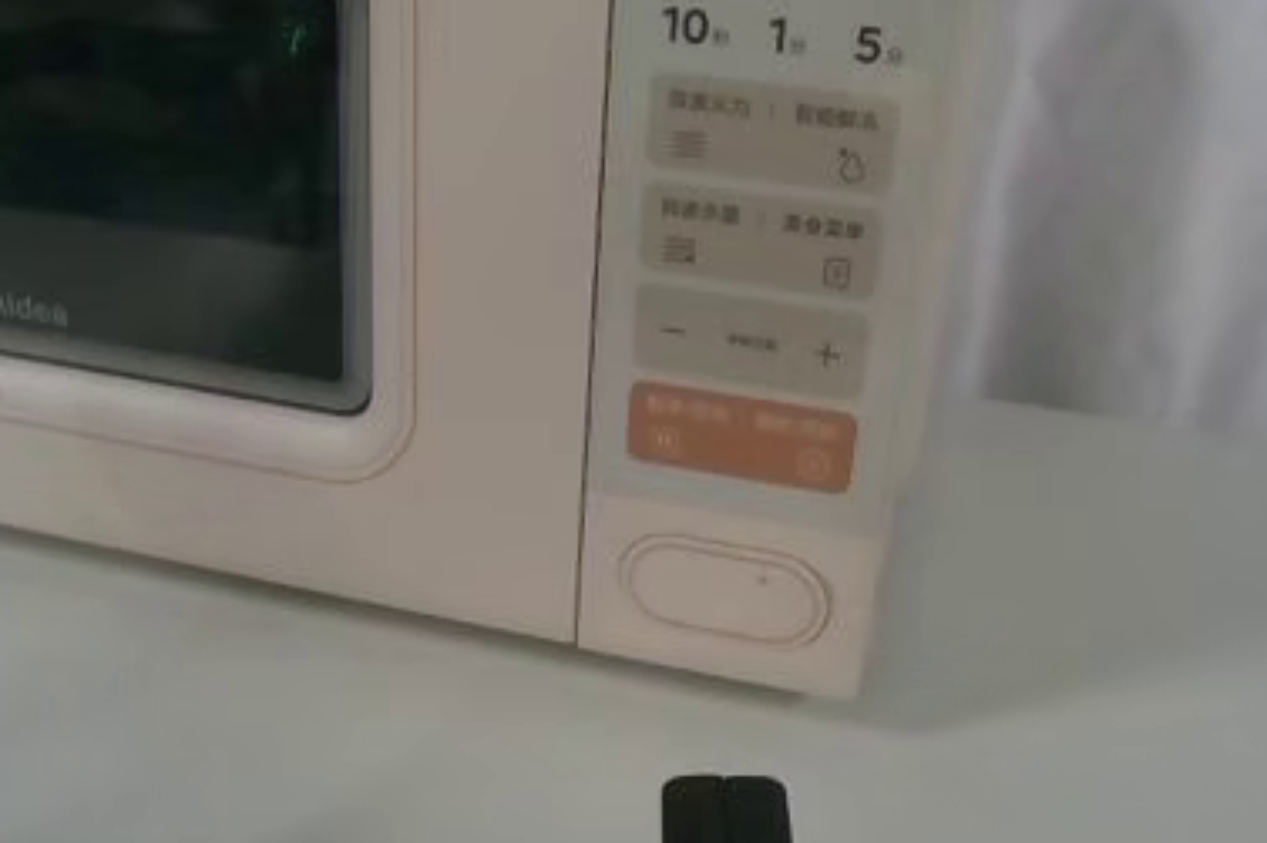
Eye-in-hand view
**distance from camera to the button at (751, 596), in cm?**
roughly 36 cm

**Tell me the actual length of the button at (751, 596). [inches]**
roughly 2 in

